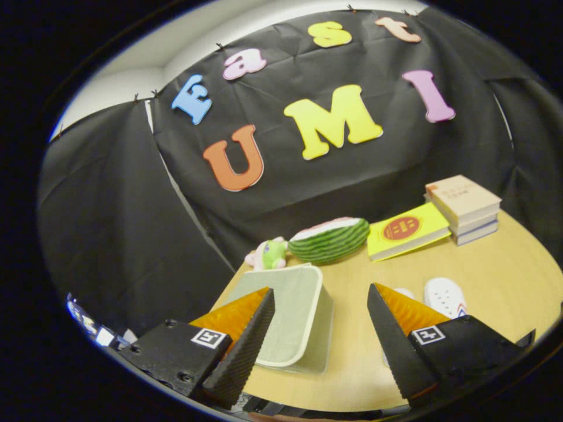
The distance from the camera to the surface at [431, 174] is 23.1 in.
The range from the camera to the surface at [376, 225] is 25.0 in.
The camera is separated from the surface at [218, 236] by 44.1 in.
